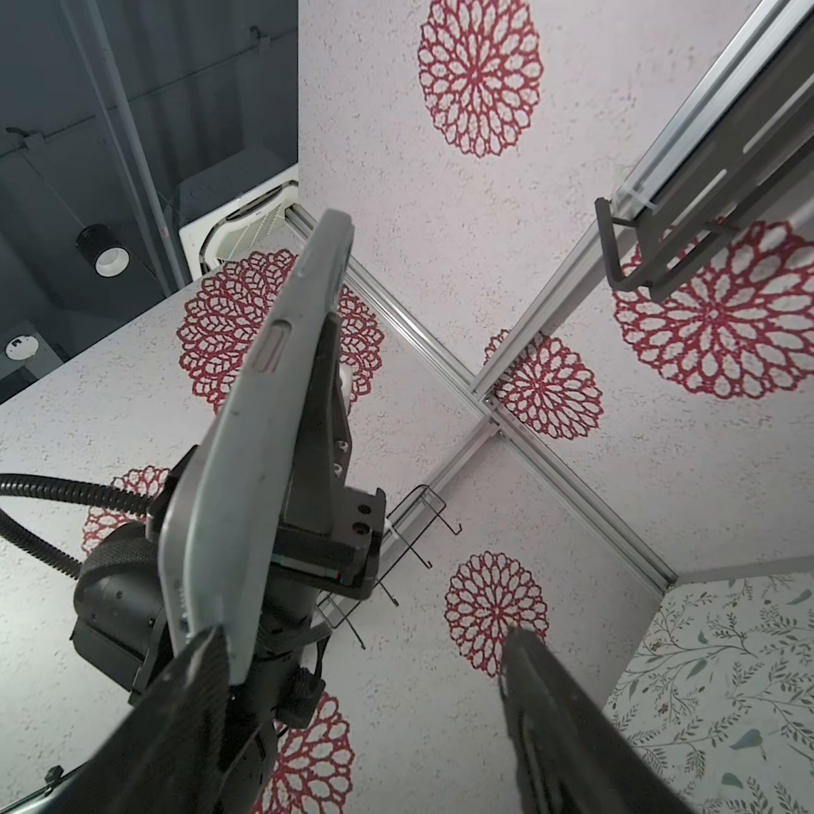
forward gap from the gripper tips along the approach axis to the pale grey phone case located at column 263, row 436	1.9 centimetres
left/right shift for the pale grey phone case located at column 263, row 436	2.0 centimetres to the left
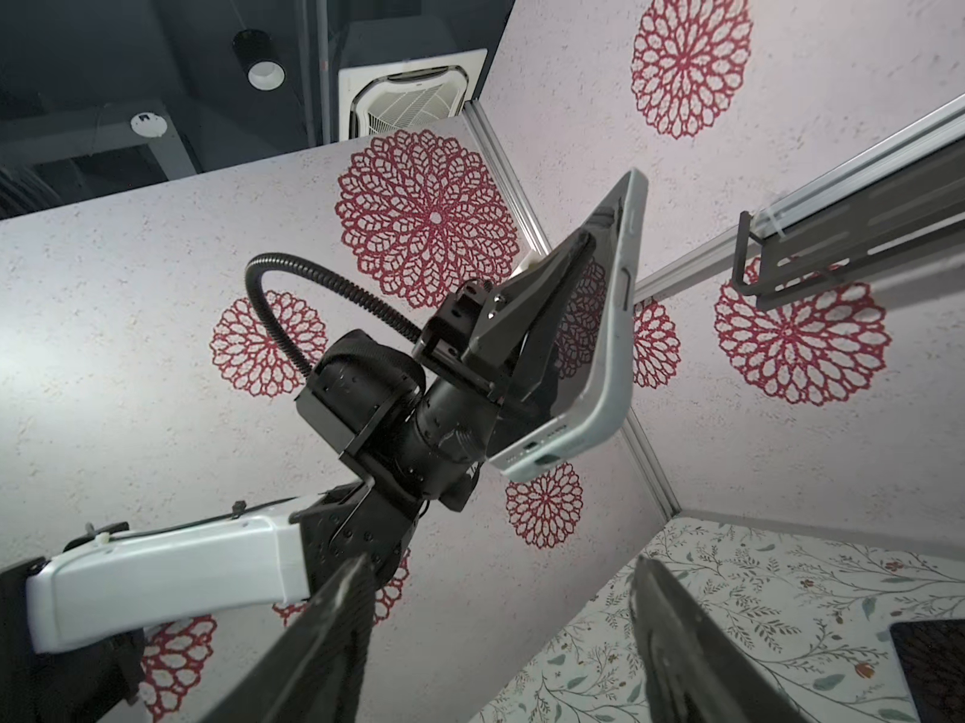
forward gap from the gripper tips along the approach axis to the case located at column 617, row 352	5.2 centimetres
left/right shift for the case located at column 617, row 352	3.7 centimetres to the right
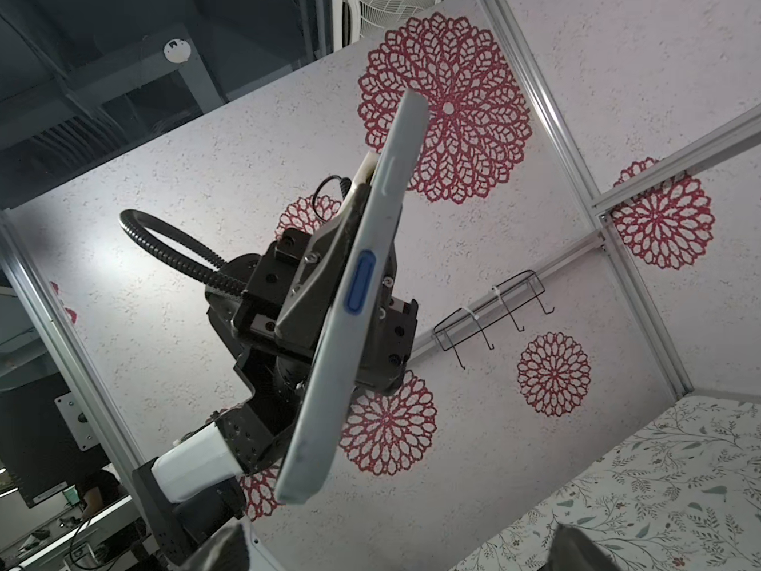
forward gap from the gripper tips along the approach axis to the light blue phone case located at column 361, row 306	3.8 centimetres
left/right shift for the light blue phone case located at column 361, row 306	1.0 centimetres to the left
